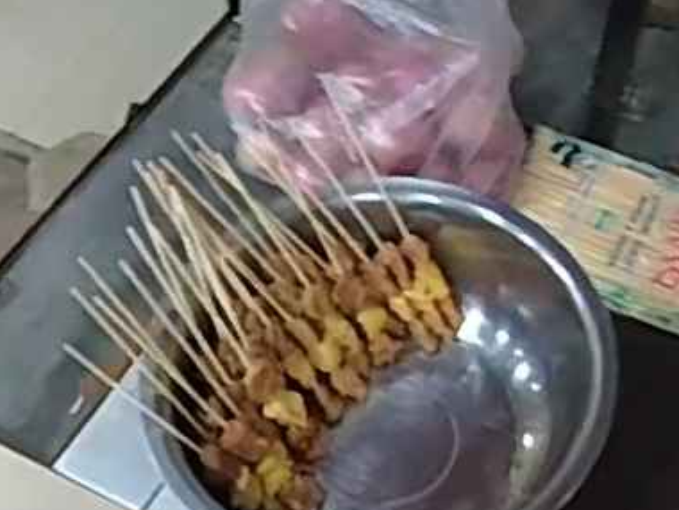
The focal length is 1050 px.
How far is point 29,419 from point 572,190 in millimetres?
476

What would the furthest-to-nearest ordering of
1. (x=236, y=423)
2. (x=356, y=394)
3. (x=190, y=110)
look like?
(x=190, y=110)
(x=356, y=394)
(x=236, y=423)

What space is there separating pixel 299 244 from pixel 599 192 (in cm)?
28.8

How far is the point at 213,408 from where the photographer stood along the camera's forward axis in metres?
0.707

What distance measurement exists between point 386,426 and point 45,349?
28.9 cm

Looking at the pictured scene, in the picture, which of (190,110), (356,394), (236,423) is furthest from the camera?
(190,110)

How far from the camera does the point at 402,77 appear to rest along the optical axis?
2.712ft

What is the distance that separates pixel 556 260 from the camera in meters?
0.713

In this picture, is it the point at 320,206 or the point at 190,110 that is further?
the point at 190,110

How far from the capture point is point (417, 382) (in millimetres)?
784

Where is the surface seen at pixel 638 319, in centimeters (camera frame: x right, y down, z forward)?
(23.9, 5.1, 82.3)

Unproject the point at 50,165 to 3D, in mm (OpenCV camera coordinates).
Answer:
(-518, -157, 1985)

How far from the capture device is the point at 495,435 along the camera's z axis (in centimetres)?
75.4

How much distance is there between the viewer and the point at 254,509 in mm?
687

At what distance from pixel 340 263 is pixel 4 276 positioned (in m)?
0.290

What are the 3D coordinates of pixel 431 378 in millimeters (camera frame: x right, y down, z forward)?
(69, 93, 786)

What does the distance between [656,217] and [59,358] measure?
1.627 feet

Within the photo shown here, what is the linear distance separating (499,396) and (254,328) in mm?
186

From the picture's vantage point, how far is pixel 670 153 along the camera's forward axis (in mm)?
951

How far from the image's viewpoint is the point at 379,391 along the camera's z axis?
0.781 metres

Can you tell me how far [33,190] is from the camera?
1989mm

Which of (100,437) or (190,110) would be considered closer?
(100,437)

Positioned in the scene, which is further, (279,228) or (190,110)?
(190,110)
